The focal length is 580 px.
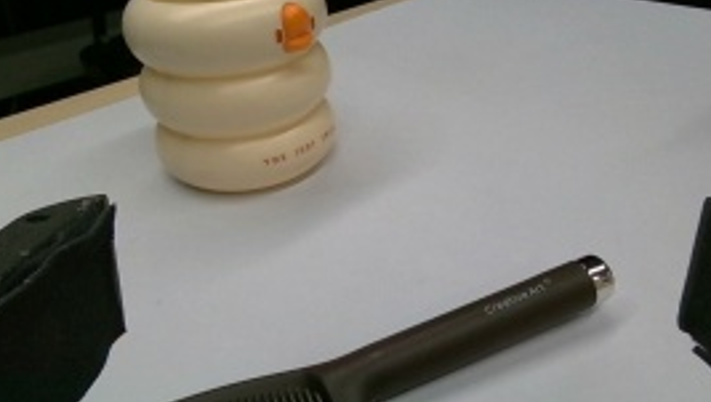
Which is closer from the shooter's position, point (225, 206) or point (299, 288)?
point (299, 288)

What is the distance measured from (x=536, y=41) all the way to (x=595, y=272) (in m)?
0.33

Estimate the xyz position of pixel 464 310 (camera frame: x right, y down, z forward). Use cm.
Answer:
(3.9, 3.9, 20.7)

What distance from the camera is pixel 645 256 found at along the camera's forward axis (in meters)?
0.25

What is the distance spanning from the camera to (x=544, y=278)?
0.21m

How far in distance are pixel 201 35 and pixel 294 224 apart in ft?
0.32

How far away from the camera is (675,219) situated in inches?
10.80

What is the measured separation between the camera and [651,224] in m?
0.27

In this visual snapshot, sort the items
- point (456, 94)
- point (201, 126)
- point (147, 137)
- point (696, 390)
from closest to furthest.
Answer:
point (696, 390)
point (201, 126)
point (147, 137)
point (456, 94)

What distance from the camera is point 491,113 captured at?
0.38 m

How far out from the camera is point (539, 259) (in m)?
0.26

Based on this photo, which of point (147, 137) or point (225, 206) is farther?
point (147, 137)

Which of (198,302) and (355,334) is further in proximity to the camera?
(198,302)

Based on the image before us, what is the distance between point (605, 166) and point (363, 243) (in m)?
0.15

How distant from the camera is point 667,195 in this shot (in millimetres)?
292

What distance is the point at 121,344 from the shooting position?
0.23 m

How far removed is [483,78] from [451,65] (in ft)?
0.12

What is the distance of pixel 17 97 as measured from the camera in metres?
1.62

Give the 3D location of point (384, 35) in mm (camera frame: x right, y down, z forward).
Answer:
(27, -149, 527)

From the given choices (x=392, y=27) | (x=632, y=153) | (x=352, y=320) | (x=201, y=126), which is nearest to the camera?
(x=352, y=320)

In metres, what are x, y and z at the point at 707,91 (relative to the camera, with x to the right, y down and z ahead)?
(0.240, -0.075, 0.393)

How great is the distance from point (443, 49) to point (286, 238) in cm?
28.0

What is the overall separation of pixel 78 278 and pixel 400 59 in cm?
42.4
